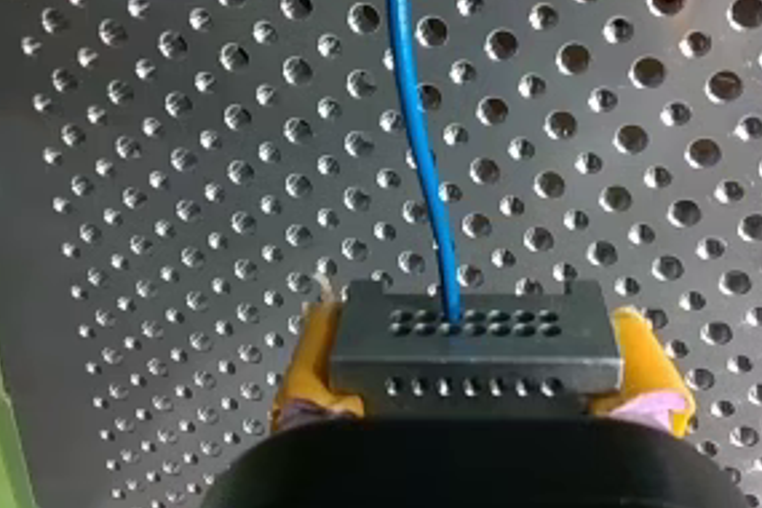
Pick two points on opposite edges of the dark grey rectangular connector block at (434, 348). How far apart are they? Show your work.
Real size ~ 4.0 cm
Edges: (335, 347), (619, 350)
Size in pixels = sqrt((619 - 335)**2 + (350 - 347)**2) = 284 px
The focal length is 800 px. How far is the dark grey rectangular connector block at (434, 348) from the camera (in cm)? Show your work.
Depth = focal length * real size / size in pixels = 800 * 4.0 / 284 = 11.3 cm
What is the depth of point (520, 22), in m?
0.218
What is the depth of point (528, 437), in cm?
8.1
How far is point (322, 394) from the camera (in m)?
0.113
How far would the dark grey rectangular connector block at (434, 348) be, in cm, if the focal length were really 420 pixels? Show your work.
Depth = focal length * real size / size in pixels = 420 * 4.0 / 284 = 5.9 cm
